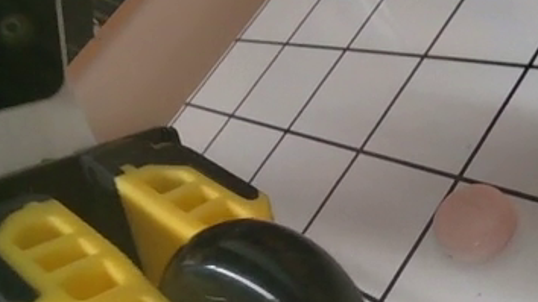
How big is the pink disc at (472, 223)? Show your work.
Real size ≈ 4.8 cm
Opposite edges: (443, 248), (506, 197)
Size in pixels = √((506 − 443)² + (248 − 197)²) = 81 px
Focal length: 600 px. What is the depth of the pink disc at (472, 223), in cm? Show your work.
Distance from the camera = focal length × real size ÷ size in pixels = 600 × 4.8 ÷ 81 = 35.6 cm
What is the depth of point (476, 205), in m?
0.363
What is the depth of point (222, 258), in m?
0.109
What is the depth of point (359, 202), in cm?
44.7
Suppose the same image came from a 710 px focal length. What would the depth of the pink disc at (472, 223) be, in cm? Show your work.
Distance from the camera = focal length × real size ÷ size in pixels = 710 × 4.8 ÷ 81 = 42.1 cm
